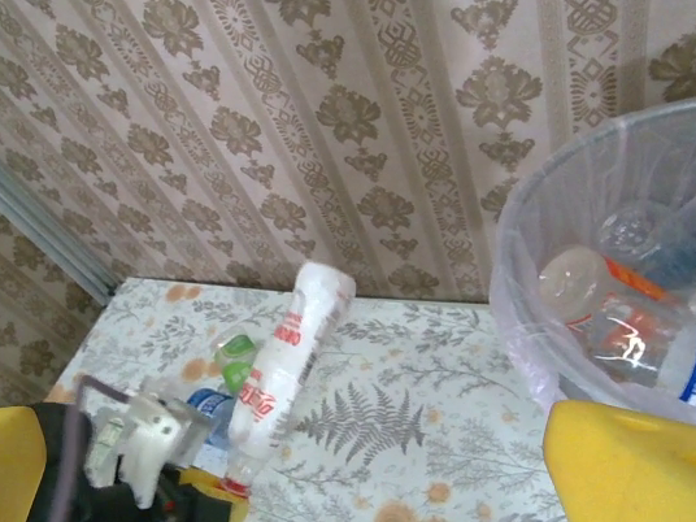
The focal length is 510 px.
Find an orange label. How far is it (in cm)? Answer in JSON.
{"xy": [623, 274], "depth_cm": 35.2}
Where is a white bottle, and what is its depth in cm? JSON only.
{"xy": [323, 291], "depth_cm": 48.0}
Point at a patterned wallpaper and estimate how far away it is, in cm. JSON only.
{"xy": [239, 100], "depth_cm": 54.3}
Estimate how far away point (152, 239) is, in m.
0.846
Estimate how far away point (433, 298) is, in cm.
69.4
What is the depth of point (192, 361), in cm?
77.1
